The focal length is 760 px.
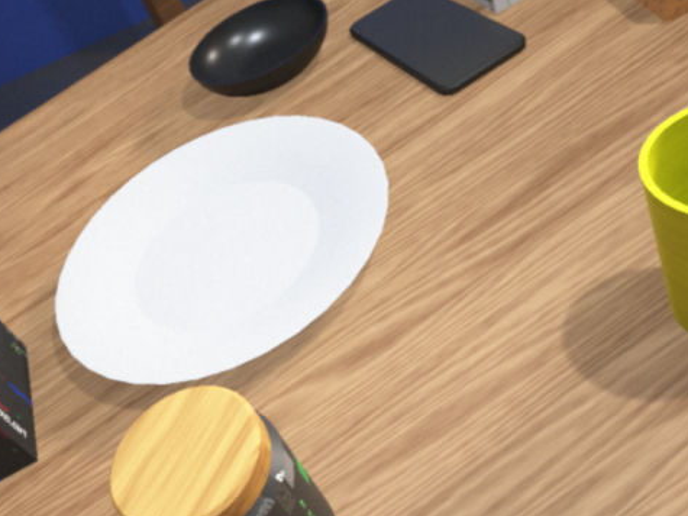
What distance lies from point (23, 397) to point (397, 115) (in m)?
0.320

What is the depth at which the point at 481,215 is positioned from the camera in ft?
1.518

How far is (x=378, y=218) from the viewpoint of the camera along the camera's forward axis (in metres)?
0.458

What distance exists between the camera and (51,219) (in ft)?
2.027

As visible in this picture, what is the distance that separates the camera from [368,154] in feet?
1.654

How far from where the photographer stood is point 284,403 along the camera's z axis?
41.0 centimetres

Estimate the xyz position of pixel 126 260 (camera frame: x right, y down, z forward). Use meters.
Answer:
(-0.155, 0.001, 0.534)

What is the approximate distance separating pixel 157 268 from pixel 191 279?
3.5 cm

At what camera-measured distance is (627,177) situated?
1.465 ft

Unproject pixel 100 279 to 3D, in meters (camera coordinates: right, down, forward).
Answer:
(-0.170, 0.014, 0.521)

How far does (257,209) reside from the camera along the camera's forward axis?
0.530m

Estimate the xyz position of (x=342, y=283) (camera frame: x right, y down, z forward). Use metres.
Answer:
(-0.001, 0.014, 0.431)

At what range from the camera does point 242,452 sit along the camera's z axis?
27.9 cm

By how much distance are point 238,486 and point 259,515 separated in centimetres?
1.8

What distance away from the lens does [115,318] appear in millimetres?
491
